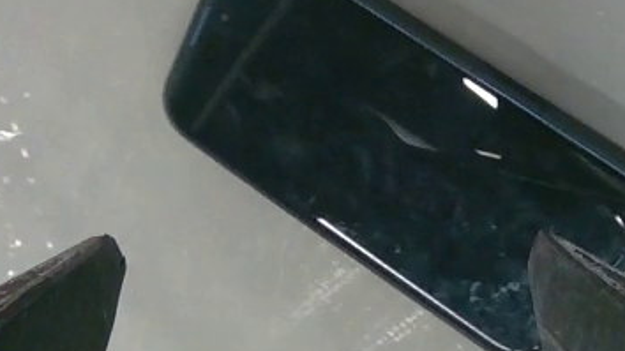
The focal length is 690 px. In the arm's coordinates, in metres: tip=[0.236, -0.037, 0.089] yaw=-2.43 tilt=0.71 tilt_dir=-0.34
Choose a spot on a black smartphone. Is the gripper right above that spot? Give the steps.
Black smartphone: pixel (391, 140)
Where the gripper would land: (413, 168)
Offset right in the image: about -0.008 m
Offset up in the image: about 0.008 m
Image right, in the arm's axes = (cos(yaw), sin(yaw)) = (cos(-2.43), sin(-2.43)) = (-0.757, -0.653)
Image up, in the arm's axes = (-sin(yaw), cos(yaw)) = (0.653, -0.757)
Move = offset right * image right + offset up * image up = -0.008 * (-0.757, -0.653) + 0.008 * (0.653, -0.757) = (0.011, -0.001) m
Target = tip + move = (0.236, -0.037) + (0.011, -0.001) = (0.247, -0.038) m
Distance to move = sqrt(0.011^2 + (-0.001)^2) = 0.011 m
Lined up (within 0.02 m)? 0.011 < 0.02, so yes
